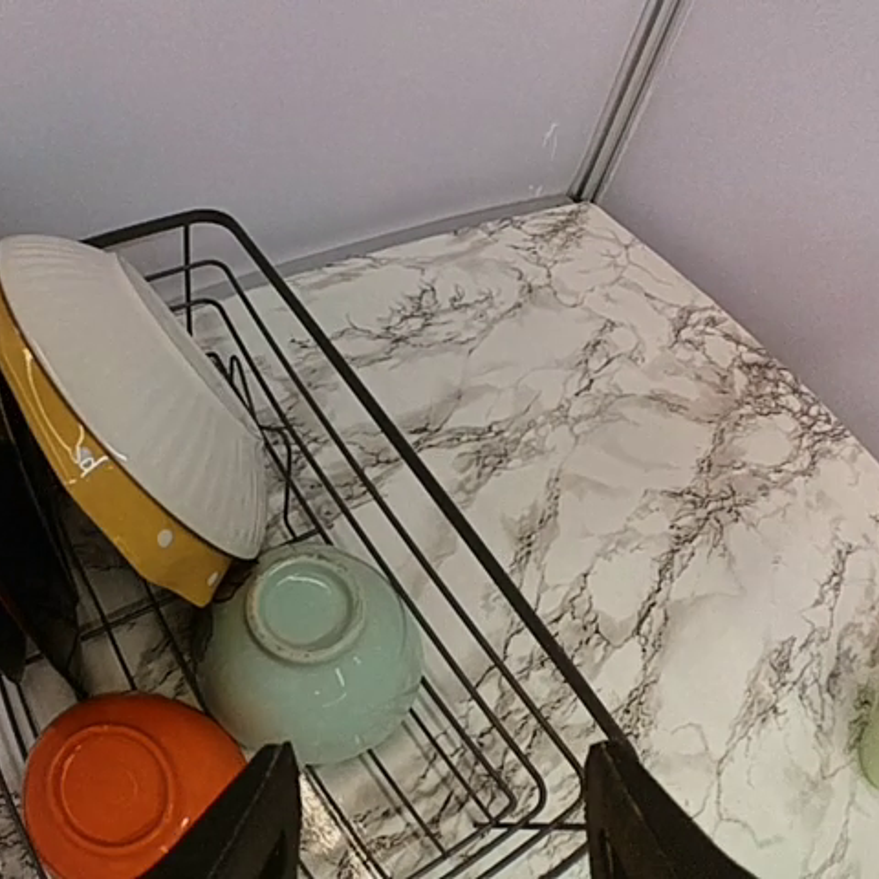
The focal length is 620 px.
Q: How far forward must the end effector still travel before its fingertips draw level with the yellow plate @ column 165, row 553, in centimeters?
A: 12.2
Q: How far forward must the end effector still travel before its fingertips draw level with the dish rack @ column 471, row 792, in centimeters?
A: 13.5
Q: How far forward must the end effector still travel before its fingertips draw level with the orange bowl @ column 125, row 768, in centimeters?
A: 7.4
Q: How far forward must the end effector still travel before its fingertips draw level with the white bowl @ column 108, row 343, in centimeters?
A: 14.0
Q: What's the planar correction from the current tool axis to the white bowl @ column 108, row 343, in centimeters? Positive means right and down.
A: [-12.3, -4.0]
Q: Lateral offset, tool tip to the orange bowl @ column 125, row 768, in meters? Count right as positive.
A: -0.127
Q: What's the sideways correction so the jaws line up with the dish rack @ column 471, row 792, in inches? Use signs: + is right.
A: +0.7
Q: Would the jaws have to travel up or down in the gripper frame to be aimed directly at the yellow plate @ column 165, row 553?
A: down
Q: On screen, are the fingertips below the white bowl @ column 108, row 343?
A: yes
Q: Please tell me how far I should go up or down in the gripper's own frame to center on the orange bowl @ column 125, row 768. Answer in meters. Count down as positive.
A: +0.115
